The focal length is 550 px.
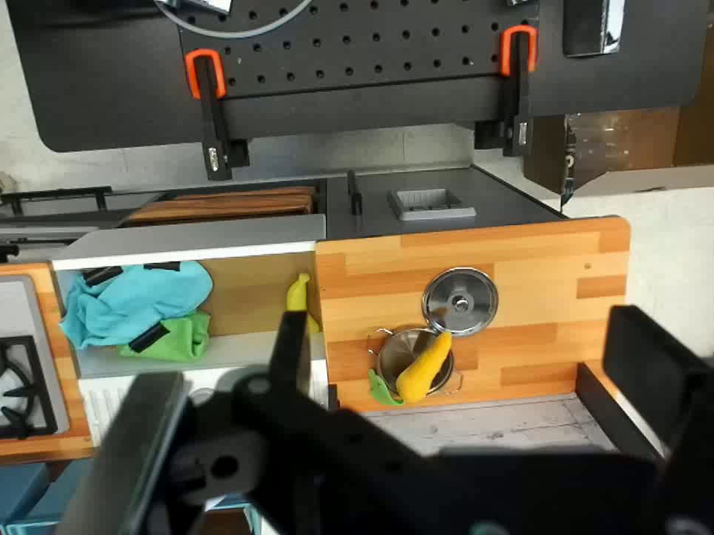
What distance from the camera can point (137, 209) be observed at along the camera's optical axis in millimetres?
968

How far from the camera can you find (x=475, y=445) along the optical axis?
651 mm

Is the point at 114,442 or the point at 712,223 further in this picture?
the point at 712,223

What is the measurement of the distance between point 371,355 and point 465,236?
7.70 inches

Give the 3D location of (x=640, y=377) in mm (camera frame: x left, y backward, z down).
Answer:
(-74, -140, 29)

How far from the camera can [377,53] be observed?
496 millimetres

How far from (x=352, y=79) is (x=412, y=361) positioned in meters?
0.359

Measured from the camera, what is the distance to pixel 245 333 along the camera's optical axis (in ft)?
2.646

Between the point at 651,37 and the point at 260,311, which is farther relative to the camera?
the point at 260,311

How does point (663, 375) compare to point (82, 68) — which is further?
point (82, 68)

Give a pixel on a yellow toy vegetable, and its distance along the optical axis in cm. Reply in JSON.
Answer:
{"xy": [423, 371], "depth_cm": 65.9}

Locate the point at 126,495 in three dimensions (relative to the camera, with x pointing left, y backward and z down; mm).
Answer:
(35, -84, 35)

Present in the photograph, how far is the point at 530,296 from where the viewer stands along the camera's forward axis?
27.08 inches

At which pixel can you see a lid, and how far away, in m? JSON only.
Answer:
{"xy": [460, 301], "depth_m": 0.685}

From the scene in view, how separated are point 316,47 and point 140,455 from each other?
18.18 inches

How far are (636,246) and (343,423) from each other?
53.24 inches

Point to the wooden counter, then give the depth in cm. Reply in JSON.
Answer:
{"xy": [538, 297], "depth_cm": 68.9}

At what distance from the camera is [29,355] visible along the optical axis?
0.682 meters

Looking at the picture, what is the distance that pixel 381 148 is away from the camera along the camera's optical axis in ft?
3.881

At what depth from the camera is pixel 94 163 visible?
118.2 centimetres
